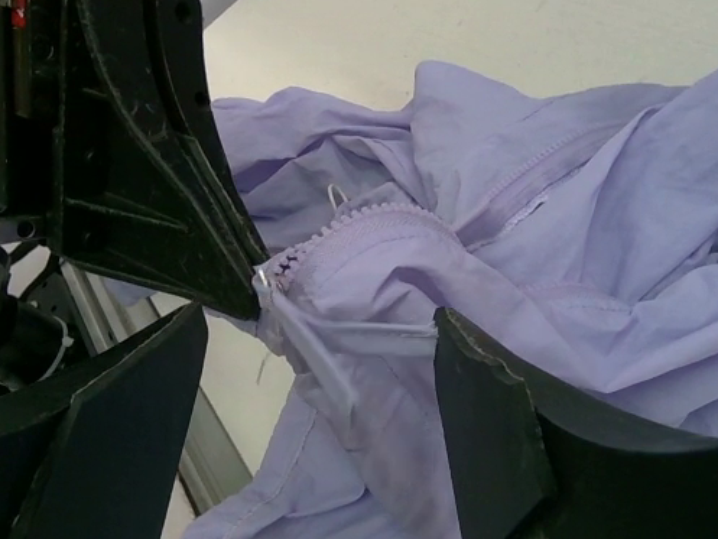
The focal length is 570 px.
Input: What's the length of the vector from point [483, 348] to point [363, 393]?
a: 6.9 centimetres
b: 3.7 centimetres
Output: a
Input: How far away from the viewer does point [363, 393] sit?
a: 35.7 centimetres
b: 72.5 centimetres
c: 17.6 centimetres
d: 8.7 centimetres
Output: c
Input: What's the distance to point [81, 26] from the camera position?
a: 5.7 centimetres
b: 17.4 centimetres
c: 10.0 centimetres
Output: b
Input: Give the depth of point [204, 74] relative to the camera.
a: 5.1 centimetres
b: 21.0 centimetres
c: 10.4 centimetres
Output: b
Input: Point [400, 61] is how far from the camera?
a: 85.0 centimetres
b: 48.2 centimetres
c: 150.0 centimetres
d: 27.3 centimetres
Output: b
